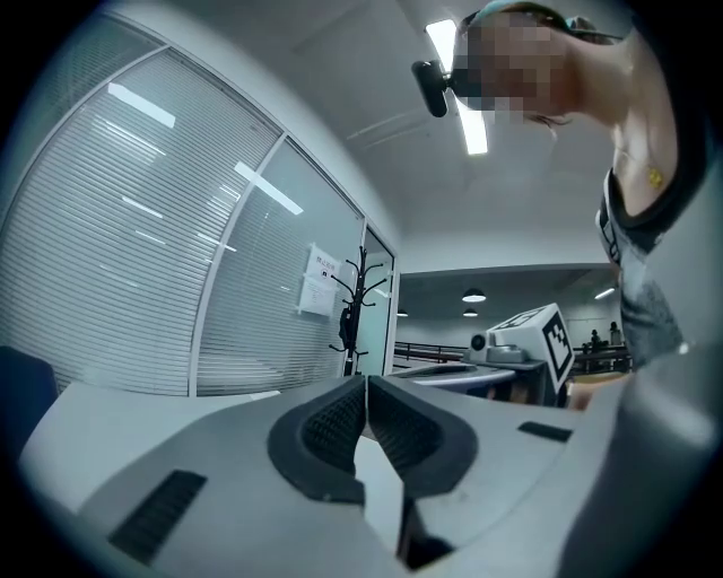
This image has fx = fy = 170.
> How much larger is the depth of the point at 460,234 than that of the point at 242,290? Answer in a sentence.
Depth difference is 145 centimeters.
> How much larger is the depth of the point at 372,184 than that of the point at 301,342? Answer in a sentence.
Depth difference is 81 centimeters.
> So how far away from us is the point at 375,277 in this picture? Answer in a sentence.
The point at 375,277 sits about 202 centimeters away.
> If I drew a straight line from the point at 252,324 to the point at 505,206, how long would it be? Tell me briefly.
About 335 centimeters.
